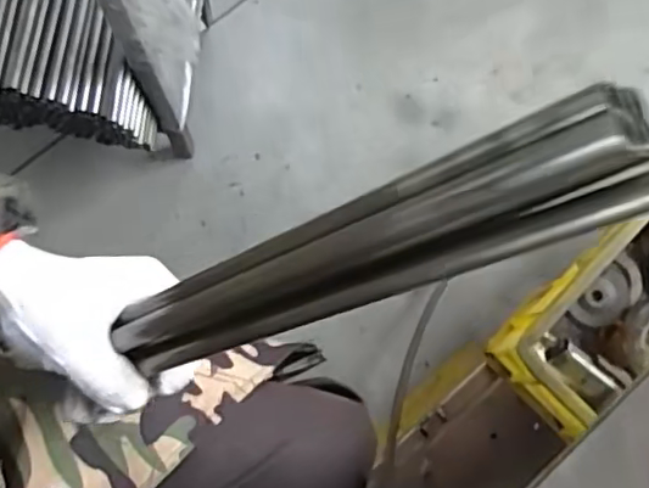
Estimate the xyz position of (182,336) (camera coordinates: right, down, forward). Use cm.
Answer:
(-7.5, 4.9, 37.2)

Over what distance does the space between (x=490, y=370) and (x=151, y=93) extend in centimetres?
58.0

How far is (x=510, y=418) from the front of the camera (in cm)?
102.4

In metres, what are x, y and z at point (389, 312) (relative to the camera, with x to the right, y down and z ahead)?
(0.105, 0.110, 1.141)

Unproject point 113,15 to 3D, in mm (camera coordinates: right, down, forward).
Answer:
(-216, -235, 717)

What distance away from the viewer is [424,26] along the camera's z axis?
1206 mm

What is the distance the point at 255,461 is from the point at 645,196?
0.35 meters

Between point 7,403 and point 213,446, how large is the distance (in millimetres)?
140

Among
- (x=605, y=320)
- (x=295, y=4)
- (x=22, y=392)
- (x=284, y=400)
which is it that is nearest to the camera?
(x=22, y=392)

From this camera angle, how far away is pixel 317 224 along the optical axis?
0.989ft

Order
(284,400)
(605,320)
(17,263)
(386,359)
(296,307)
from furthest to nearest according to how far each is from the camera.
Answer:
1. (386,359)
2. (605,320)
3. (284,400)
4. (17,263)
5. (296,307)

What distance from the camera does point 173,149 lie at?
3.679ft

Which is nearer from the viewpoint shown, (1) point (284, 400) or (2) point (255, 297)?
(2) point (255, 297)

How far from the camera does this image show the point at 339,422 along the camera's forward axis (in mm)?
535

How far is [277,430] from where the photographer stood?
1.693 feet

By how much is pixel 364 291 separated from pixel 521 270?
803 millimetres

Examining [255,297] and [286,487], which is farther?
[286,487]

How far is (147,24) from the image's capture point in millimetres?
770

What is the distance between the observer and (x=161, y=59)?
2.773ft

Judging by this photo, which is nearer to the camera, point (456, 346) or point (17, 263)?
point (17, 263)

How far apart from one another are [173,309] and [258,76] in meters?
0.86

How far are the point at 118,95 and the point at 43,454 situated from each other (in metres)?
0.49

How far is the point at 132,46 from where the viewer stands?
0.77 m
